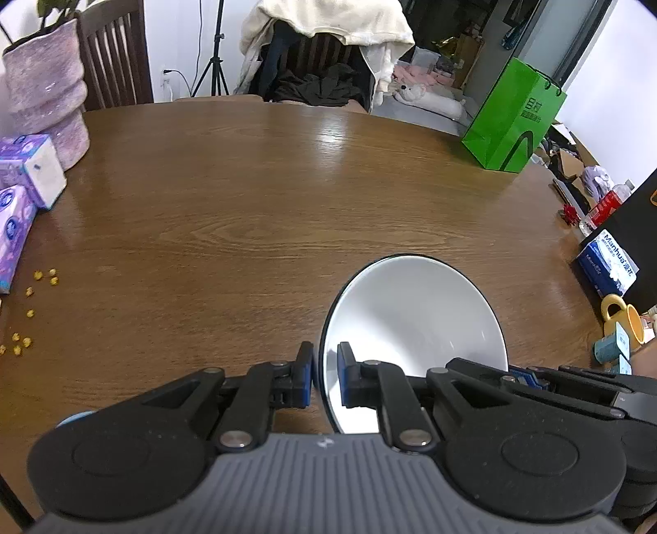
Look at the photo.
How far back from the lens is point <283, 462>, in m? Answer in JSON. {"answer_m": 0.053}
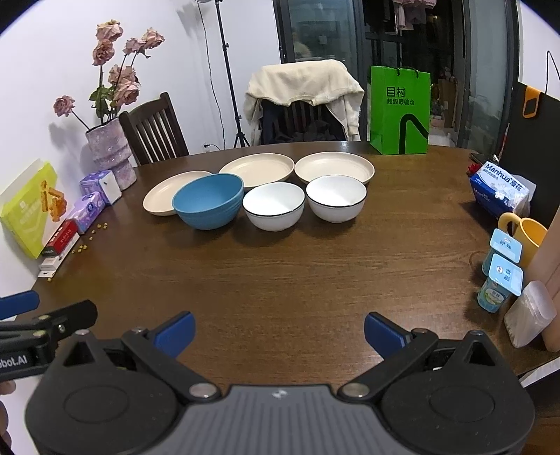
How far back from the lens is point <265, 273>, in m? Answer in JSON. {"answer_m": 0.429}
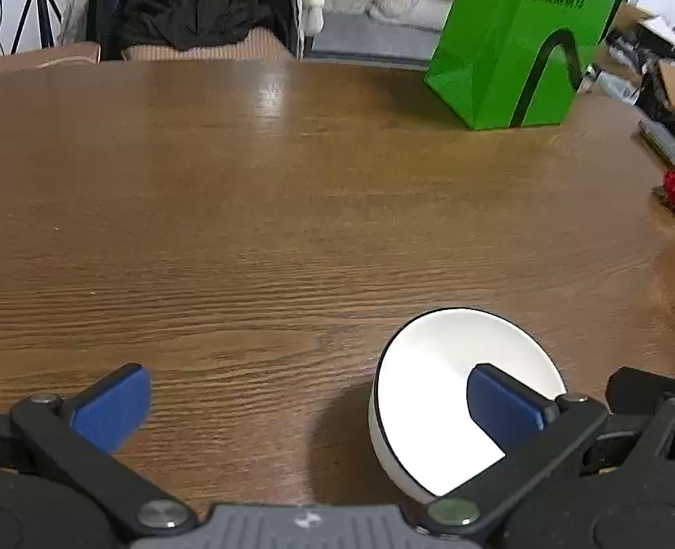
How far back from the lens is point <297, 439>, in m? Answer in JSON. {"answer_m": 0.279}
